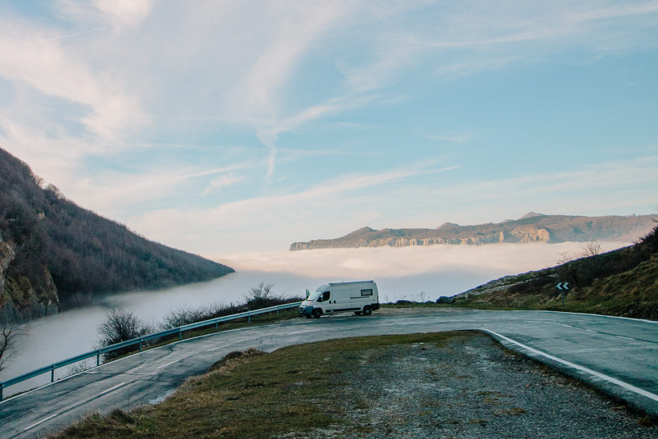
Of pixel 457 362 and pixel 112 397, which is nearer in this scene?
pixel 457 362

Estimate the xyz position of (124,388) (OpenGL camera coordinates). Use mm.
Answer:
(-8439, -6962, -18203)

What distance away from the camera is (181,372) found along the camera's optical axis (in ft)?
66.0

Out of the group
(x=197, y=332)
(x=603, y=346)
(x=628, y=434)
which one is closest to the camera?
(x=628, y=434)

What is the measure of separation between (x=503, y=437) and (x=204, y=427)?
5132 millimetres

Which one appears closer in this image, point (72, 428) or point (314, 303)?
point (72, 428)

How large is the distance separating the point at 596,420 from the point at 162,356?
22.8 m

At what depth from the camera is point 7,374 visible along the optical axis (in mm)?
63969

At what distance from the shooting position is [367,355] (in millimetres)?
15734

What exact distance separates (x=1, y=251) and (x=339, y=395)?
8722cm

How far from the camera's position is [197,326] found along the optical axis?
3219cm

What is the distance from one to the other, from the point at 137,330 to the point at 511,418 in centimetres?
4888

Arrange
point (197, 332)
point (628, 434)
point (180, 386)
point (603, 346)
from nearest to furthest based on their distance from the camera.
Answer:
point (628, 434) → point (603, 346) → point (180, 386) → point (197, 332)

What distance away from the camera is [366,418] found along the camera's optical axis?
8039 mm

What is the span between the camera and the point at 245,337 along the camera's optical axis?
2869 cm

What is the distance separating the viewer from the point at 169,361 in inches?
906

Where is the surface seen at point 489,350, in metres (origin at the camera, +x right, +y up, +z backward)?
(5.26, -4.30, -14.51)

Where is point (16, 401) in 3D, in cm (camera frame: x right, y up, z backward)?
(-1338, -779, -1891)

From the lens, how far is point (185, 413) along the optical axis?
985 centimetres

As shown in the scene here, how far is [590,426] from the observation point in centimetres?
641

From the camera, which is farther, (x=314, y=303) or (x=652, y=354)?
(x=314, y=303)

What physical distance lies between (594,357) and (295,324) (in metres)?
24.8

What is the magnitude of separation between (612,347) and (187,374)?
16362 mm
